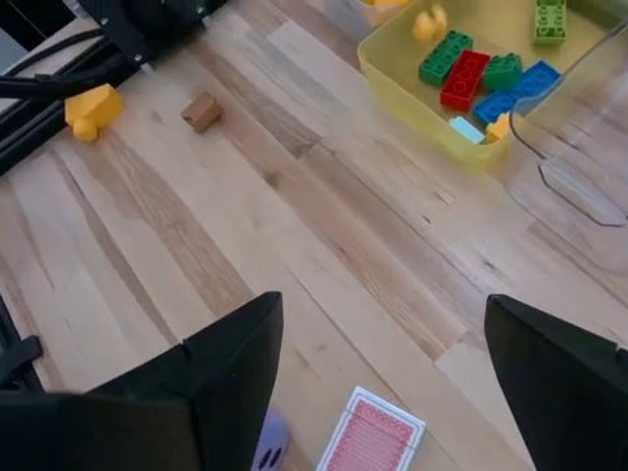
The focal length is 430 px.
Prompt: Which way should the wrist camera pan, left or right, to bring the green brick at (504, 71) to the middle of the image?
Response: Right.

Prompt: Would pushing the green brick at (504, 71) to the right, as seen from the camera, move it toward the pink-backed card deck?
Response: No.

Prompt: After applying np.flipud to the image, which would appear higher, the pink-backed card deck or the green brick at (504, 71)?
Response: The pink-backed card deck.

